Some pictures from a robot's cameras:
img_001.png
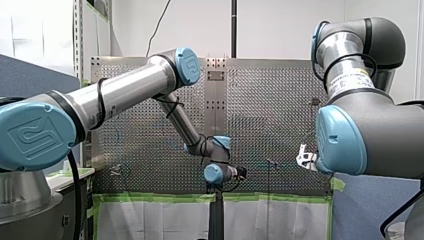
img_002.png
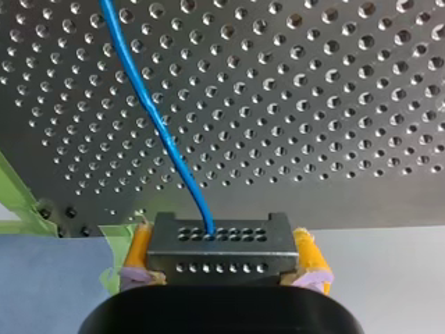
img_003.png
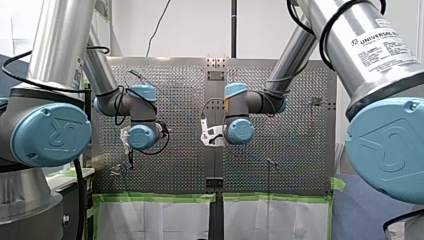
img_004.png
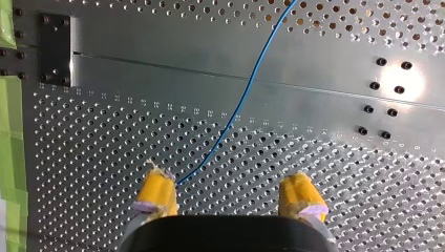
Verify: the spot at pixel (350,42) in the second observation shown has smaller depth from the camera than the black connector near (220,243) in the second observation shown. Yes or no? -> no
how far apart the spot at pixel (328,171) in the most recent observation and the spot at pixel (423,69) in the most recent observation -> around 6.8 in
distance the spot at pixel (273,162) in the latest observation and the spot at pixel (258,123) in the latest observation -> around 2.4 in
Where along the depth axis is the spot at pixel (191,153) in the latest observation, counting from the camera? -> around 18.6 in
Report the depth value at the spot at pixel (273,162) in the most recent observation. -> around 17.8 in
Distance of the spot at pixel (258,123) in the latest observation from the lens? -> around 17.3 in
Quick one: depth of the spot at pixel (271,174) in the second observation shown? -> around 13.4 in
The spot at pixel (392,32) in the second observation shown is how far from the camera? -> around 9.7 in
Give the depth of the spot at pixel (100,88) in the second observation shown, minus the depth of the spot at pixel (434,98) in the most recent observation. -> -3.8 in
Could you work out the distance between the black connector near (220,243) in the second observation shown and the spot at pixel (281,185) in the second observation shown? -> around 9.2 in
